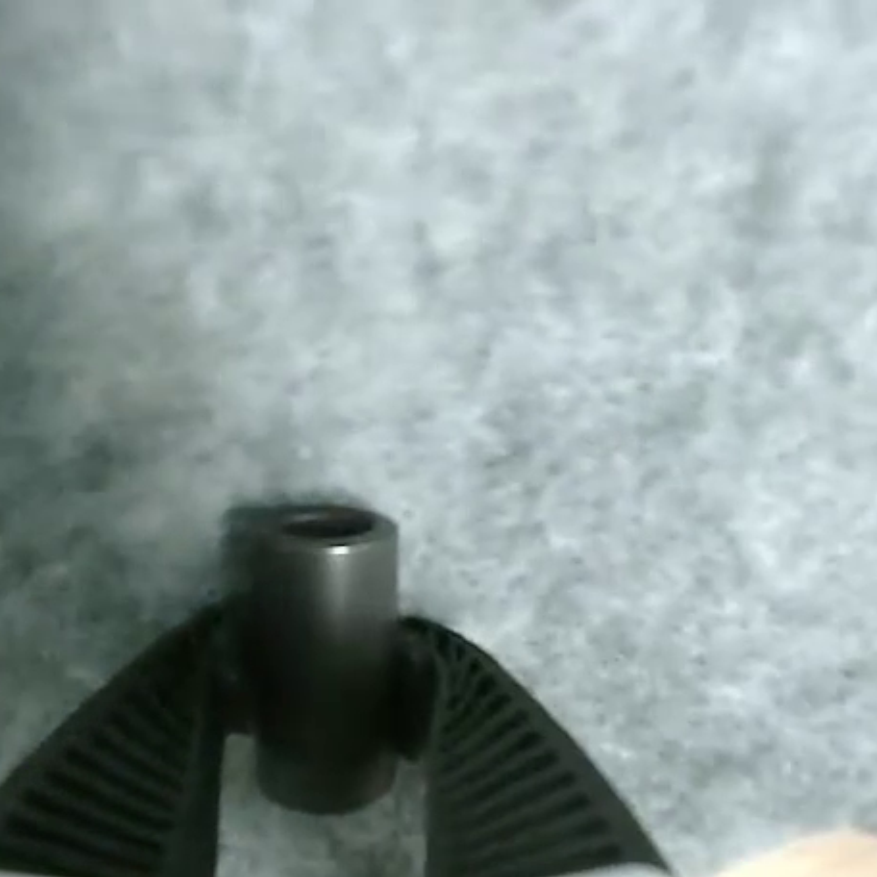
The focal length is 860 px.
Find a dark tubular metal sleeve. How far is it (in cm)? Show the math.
Pixel: (320, 595)
Endpoints: (319, 506), (319, 812)
Span in pixels = 812 - 506 = 306 px
Actual span ~ 4.1 cm
Distance = focal length * actual span / span in pixels = 860 * 4.1 / 306 = 11.5 cm
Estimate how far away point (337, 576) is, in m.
0.108
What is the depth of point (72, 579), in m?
0.128
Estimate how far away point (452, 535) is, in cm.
13.3
